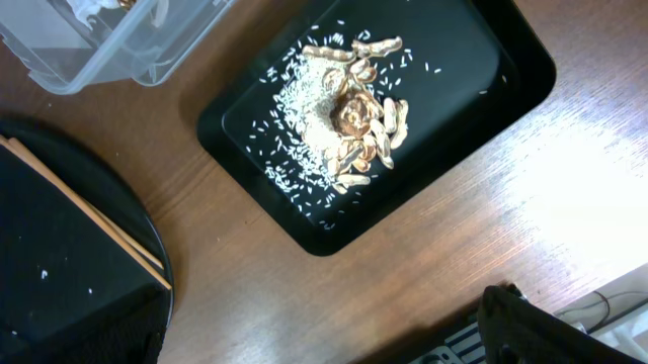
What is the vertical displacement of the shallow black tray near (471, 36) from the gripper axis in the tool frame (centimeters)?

Up 6.8 cm

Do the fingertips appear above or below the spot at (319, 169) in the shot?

Below

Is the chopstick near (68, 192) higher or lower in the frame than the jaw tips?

Higher

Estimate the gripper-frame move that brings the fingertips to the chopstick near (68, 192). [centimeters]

Left 29.0 cm, down 9.5 cm and forward 25.8 cm

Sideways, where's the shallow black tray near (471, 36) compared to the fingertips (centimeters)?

Right 13.1 cm

